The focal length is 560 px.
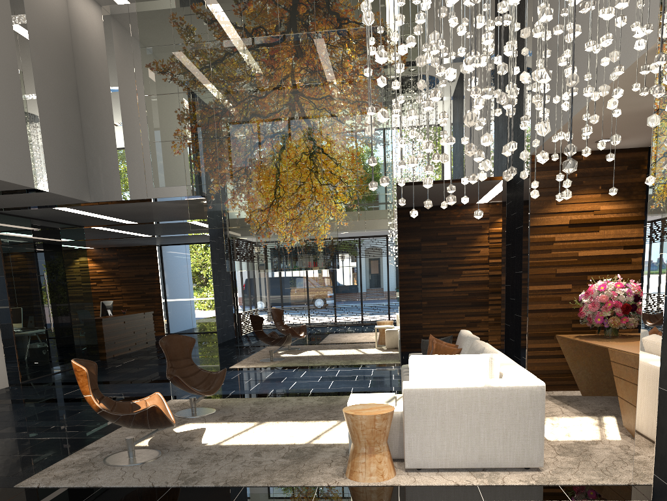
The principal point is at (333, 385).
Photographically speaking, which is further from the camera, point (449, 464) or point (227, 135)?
point (227, 135)

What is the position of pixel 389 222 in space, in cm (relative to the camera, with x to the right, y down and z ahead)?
(81, -235, 812)

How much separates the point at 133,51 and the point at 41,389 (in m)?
5.20

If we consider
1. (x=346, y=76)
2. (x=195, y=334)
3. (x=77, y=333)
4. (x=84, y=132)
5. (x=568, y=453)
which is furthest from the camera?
(x=195, y=334)

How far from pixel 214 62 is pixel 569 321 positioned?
547 centimetres

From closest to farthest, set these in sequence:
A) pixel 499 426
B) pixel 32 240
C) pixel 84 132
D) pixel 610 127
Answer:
pixel 499 426 → pixel 610 127 → pixel 84 132 → pixel 32 240

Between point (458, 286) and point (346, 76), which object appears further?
point (458, 286)

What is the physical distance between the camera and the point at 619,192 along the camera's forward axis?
6.47 meters

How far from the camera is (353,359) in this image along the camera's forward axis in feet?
28.0

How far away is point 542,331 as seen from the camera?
6.85 metres

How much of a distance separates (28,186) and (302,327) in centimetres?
402

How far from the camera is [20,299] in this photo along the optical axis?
9.57 m

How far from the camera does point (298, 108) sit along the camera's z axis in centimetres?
709

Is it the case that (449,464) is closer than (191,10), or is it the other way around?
(449,464)

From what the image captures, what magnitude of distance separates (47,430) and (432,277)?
7.51 meters

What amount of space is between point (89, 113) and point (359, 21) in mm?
4179

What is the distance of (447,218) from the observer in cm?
1079

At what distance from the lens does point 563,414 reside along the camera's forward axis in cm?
583

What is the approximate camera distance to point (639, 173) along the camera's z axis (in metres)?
6.40

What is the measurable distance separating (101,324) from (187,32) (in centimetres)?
684

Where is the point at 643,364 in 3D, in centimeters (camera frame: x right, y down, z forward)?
(202, -14, 366)

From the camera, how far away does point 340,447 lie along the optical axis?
5.04 metres

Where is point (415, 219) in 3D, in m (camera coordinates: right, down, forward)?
(1.59, -3.20, 10.85)
